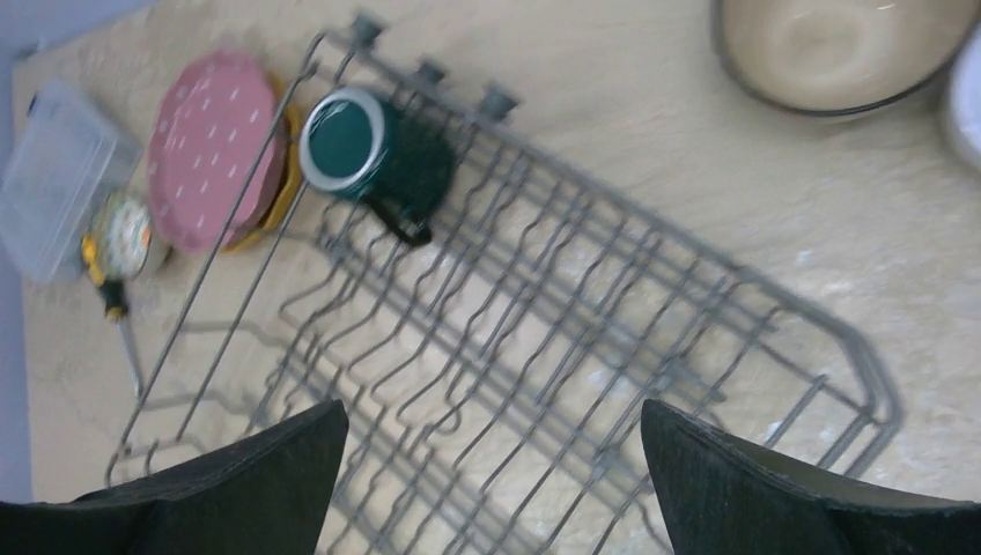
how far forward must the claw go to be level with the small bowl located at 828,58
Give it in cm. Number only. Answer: 24.4
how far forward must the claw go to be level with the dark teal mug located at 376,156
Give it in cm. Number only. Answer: 22.3
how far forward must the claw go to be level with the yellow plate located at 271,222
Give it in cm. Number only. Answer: 30.6
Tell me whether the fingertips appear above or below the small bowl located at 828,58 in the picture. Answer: Below.
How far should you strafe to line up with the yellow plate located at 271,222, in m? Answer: left 0.208
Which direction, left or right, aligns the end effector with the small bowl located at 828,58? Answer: right
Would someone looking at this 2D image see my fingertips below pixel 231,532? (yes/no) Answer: No.
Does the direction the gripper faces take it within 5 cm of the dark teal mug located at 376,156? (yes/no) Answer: No.
